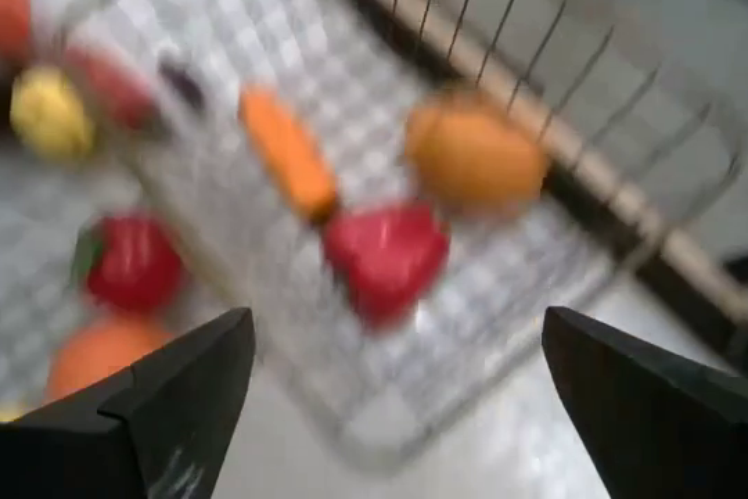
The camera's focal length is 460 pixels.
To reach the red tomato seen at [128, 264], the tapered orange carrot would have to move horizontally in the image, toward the left.
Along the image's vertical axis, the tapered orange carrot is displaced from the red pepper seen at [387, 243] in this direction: up.
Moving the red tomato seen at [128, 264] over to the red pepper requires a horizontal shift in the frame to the right.
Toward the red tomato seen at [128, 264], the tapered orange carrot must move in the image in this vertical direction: down.
